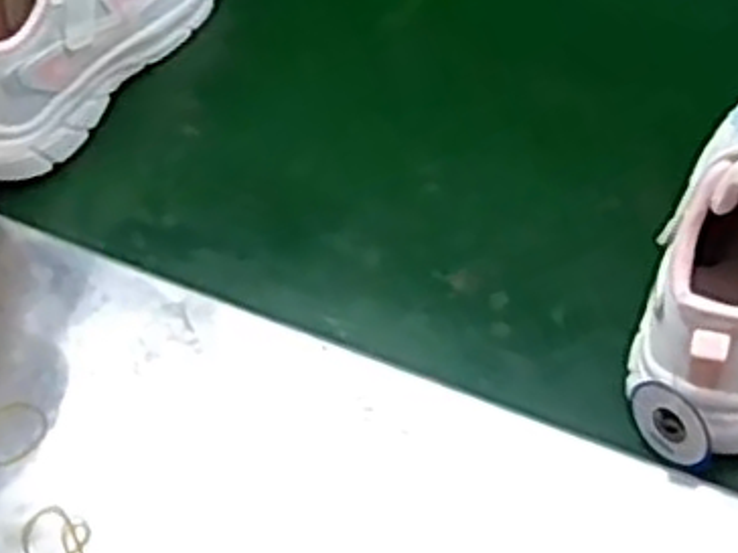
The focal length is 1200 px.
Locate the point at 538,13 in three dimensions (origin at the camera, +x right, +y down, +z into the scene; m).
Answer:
(0.113, -0.177, 0.799)

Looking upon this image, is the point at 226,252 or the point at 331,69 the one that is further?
the point at 331,69

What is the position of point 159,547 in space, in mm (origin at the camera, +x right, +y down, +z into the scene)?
(-98, 128, 573)

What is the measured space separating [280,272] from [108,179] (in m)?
0.139

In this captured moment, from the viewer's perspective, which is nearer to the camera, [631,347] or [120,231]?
[631,347]

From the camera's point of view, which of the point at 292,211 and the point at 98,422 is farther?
the point at 292,211

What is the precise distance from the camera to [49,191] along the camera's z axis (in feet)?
2.449

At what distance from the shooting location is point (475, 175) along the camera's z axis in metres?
0.725

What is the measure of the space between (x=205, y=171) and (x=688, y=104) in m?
0.307

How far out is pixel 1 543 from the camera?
574 mm

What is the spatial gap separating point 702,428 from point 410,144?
27.4 centimetres

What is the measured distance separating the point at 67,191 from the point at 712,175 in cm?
39.1

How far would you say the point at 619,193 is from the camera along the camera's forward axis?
0.701 metres

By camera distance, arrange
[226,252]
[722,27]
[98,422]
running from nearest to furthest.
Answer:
[98,422] < [226,252] < [722,27]

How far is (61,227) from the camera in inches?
28.55

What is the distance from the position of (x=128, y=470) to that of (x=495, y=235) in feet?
0.803

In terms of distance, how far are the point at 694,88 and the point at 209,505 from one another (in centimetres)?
40.8

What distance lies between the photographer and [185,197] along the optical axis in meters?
0.734

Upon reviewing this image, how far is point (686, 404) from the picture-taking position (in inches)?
22.30

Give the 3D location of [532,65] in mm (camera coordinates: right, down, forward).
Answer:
(106, -137, 776)

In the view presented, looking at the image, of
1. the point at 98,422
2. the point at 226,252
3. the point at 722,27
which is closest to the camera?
the point at 98,422

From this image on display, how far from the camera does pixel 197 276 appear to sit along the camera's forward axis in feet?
2.248

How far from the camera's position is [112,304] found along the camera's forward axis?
2.159 ft
